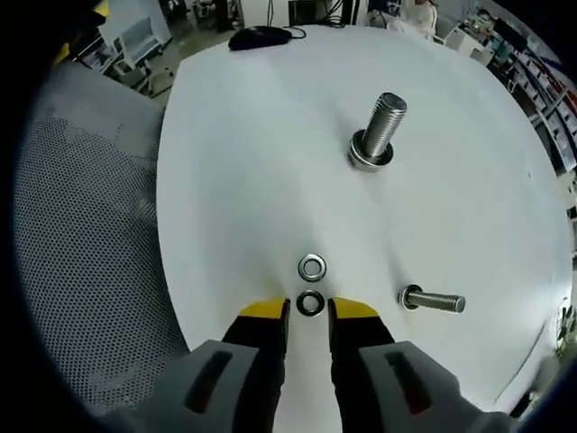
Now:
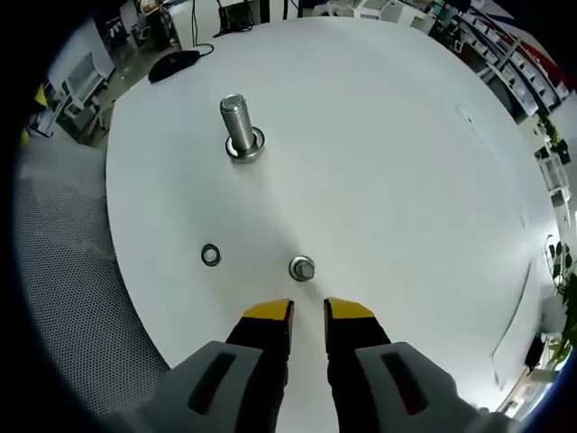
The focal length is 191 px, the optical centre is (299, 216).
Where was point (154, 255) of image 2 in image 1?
[224, 251]
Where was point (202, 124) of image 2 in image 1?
[308, 109]
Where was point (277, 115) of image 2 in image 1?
hidden
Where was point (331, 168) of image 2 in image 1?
[440, 201]
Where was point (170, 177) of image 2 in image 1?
[264, 159]
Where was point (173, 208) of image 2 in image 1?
[265, 199]
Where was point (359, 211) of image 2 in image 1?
[455, 250]
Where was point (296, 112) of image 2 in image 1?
[410, 132]
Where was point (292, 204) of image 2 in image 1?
[408, 230]
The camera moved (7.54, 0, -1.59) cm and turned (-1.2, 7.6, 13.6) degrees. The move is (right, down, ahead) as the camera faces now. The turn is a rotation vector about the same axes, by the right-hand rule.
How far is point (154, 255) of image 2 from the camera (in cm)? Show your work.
Same point in image 1: (224, 251)
Lens distortion: too large to triangulate
Estimated depth: about 14.4 cm
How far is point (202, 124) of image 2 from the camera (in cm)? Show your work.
Same point in image 1: (308, 109)
Lens distortion: too large to triangulate
Estimated depth: about 18.4 cm
